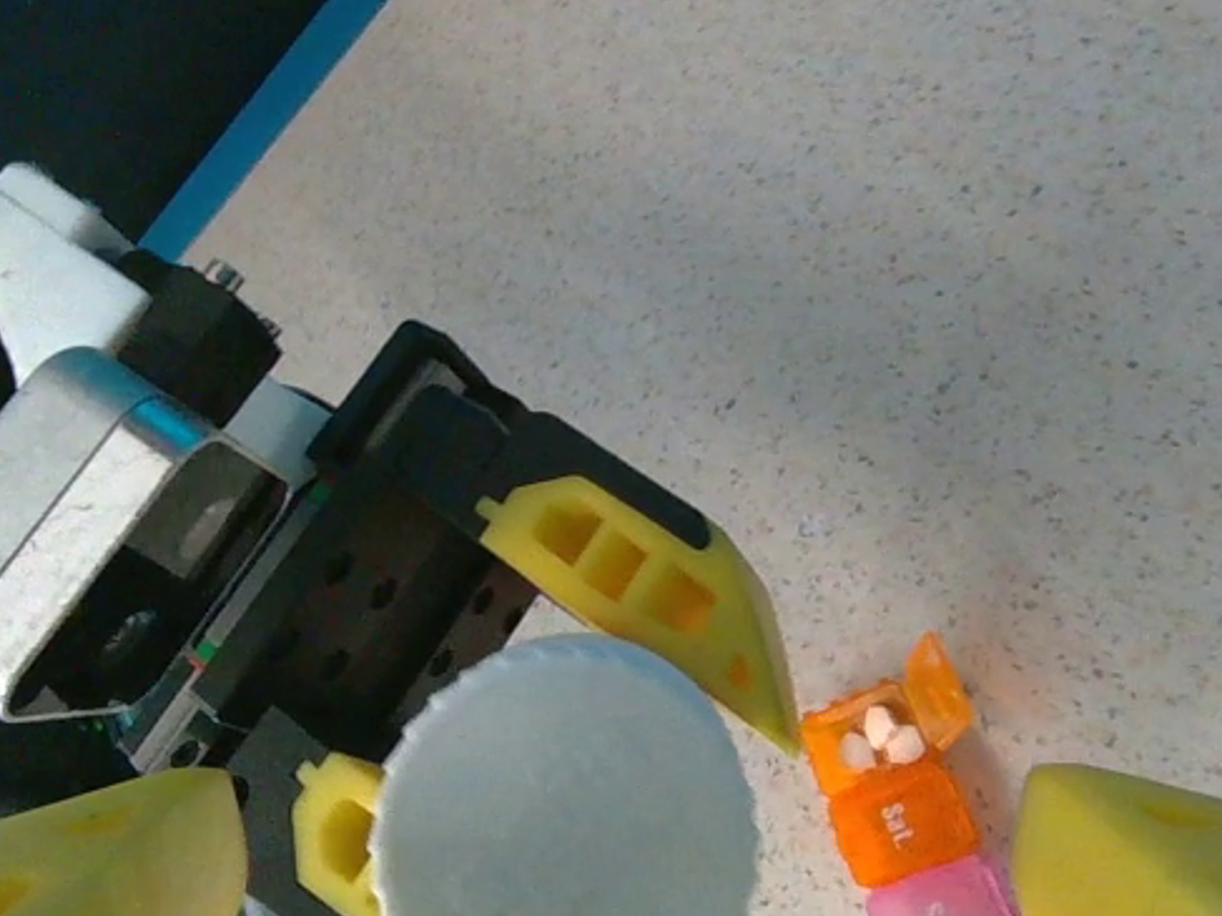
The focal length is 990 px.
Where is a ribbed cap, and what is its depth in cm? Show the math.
Location: (565, 831)
Opposite edges: (372, 838), (756, 838)
Size in the image = 756 - 372 = 384 px
Physical size: about 4.0 cm
Distance from the camera = focal length * physical size / size in the image = 990 * 4.0 / 384 = 10.3 cm
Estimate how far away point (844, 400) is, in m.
0.383
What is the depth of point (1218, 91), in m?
0.349
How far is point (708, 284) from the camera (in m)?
0.432
